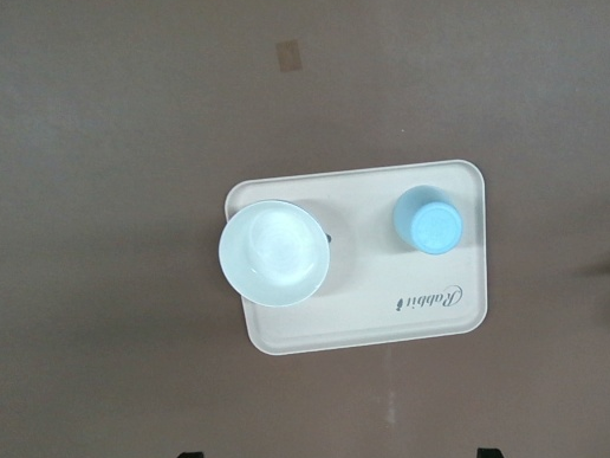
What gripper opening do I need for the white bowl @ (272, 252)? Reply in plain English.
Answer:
About 4.6 inches, judging by the image.
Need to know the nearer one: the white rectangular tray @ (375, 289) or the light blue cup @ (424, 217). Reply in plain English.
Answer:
It's the light blue cup.
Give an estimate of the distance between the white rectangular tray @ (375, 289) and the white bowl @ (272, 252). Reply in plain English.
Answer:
Around 5.3 inches.
